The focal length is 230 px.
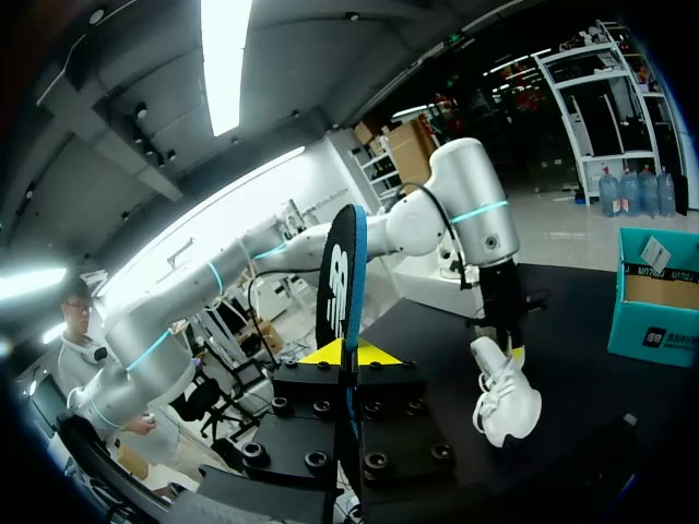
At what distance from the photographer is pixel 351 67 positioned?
10.355ft

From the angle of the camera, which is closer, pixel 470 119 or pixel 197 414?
pixel 197 414

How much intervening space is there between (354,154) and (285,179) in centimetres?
171.9

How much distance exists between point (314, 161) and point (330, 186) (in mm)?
689

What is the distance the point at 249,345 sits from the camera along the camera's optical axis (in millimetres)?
2201

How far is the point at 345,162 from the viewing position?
4.977 m

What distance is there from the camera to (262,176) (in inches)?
171.92

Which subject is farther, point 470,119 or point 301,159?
point 301,159

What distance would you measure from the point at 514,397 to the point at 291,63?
154.18 inches

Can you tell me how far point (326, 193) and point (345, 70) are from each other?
105.04 inches

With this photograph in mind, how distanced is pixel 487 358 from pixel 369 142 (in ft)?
16.801

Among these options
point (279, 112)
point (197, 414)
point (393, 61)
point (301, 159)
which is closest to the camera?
point (197, 414)

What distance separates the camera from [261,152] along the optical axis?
4.270m

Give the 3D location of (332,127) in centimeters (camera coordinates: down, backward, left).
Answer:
(-306.9, -483.0, 44.0)

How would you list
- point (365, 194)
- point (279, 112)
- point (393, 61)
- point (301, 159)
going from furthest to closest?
point (365, 194) → point (301, 159) → point (279, 112) → point (393, 61)

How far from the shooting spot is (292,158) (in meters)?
4.588

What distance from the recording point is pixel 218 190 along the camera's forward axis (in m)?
4.005

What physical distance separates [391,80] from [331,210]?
2944 millimetres

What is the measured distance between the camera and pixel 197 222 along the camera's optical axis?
153.10 inches

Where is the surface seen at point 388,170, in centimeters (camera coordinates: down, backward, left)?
(-186.6, -470.1, -79.5)

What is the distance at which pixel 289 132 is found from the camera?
4.477 meters

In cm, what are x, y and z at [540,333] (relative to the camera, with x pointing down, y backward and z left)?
(19.3, -41.7, -47.9)

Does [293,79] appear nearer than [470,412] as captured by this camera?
No
